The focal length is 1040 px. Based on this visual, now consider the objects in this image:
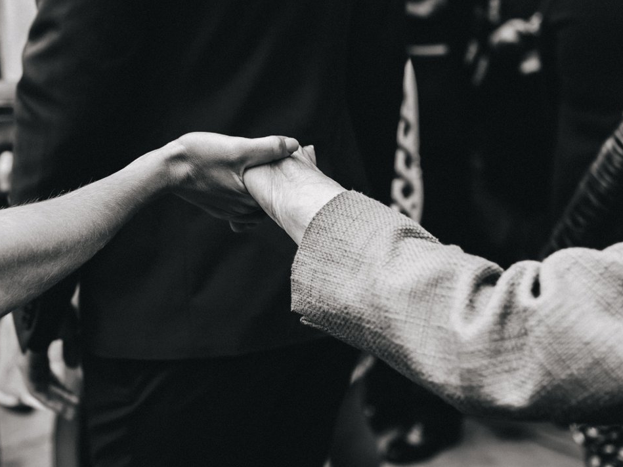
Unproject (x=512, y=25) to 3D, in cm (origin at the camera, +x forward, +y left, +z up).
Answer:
(382, -74, 77)

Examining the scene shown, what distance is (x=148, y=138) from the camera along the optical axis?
1.76m

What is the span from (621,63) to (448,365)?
2.07 metres

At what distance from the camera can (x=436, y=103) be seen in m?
3.62

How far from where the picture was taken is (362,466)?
2.84 m

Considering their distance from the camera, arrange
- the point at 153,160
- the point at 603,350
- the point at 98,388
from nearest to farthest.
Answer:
the point at 603,350 < the point at 153,160 < the point at 98,388

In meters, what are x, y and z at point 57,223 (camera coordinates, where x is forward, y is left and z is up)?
(1.34, 0.33, 0.01)

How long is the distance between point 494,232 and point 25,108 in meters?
2.50

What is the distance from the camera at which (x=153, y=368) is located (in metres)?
1.82

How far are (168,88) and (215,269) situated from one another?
1.06 ft

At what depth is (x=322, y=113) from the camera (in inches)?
73.0

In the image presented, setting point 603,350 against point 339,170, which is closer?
point 603,350

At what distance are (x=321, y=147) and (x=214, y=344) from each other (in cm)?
40

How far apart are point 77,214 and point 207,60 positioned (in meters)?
0.48

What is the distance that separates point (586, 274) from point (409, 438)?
2813 mm

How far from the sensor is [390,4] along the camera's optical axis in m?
2.05

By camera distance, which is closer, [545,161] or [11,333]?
[11,333]

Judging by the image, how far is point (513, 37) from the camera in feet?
12.5

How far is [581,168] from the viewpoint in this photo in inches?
122

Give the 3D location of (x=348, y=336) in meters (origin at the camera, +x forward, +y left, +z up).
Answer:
(1.18, -0.04, -0.12)

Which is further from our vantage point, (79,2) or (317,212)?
(79,2)

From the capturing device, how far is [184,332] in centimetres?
179

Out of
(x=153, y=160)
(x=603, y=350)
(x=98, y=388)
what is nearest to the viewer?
(x=603, y=350)
